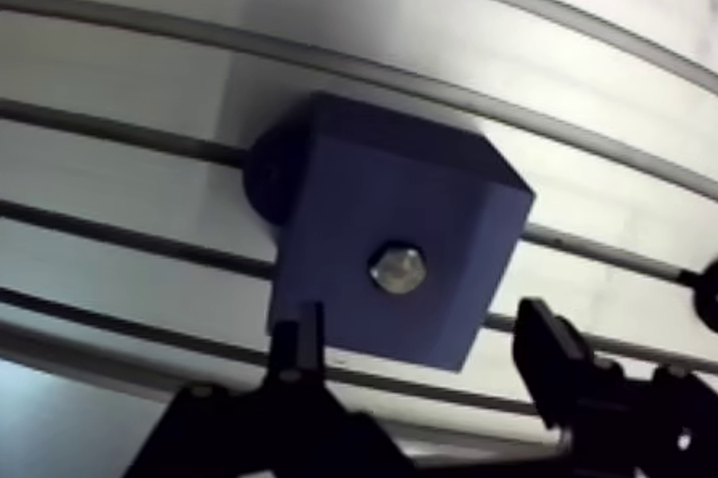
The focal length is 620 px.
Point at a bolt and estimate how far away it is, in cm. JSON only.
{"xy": [396, 267], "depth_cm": 20.3}
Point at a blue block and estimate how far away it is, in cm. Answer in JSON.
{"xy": [351, 192], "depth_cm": 19.4}
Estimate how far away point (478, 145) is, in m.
0.234
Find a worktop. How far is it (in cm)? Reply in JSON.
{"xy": [21, 152], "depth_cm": 25.9}
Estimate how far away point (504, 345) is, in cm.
30.5
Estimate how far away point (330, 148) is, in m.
0.188
